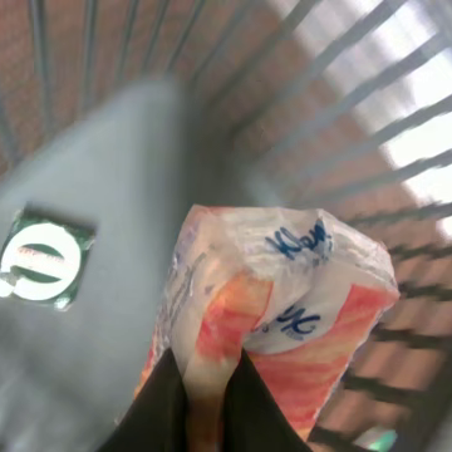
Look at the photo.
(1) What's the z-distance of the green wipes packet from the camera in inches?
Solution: 13 in
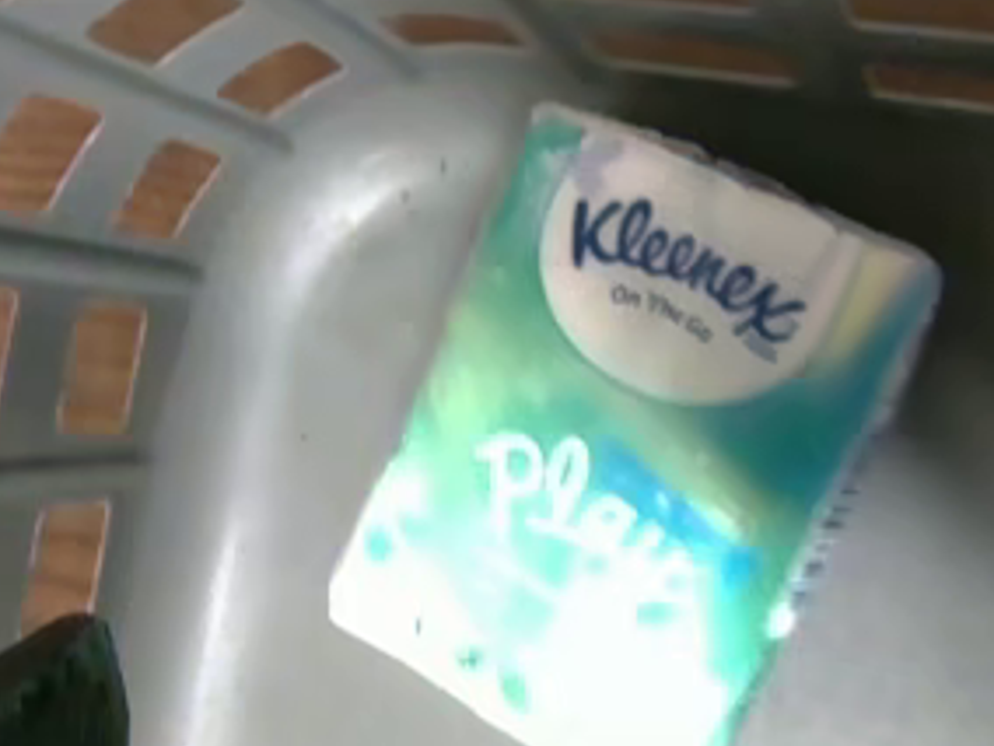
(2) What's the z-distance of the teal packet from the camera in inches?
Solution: 5 in
